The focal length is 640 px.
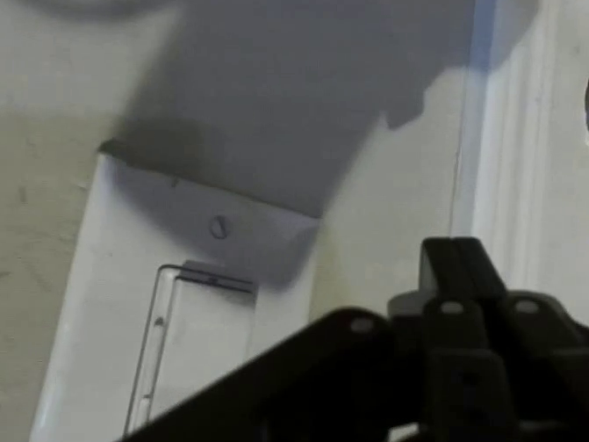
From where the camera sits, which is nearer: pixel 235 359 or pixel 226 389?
pixel 226 389

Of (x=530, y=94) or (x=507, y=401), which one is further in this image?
(x=530, y=94)

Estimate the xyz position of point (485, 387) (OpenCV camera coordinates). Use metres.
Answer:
(0.028, 0.025, 0.094)

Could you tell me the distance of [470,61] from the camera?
0.936ft

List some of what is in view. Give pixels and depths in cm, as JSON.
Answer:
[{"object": "rectangular paddle", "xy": [204, 336], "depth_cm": 19.7}]

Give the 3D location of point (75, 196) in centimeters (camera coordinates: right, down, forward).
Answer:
(-6.1, -0.7, 18.4)

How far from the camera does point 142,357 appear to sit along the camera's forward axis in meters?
0.187

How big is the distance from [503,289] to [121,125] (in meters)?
0.120

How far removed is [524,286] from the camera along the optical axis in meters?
0.290

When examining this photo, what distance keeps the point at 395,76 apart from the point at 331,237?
2.94 inches

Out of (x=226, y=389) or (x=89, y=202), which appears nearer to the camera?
(x=226, y=389)

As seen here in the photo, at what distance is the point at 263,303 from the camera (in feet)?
0.689

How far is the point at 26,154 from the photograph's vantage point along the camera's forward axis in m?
0.179

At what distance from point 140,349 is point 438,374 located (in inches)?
4.43

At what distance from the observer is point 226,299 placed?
20.3 centimetres

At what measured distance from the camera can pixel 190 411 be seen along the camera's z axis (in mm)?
98

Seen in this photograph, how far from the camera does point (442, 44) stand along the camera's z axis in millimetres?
276

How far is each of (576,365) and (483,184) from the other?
18.4cm
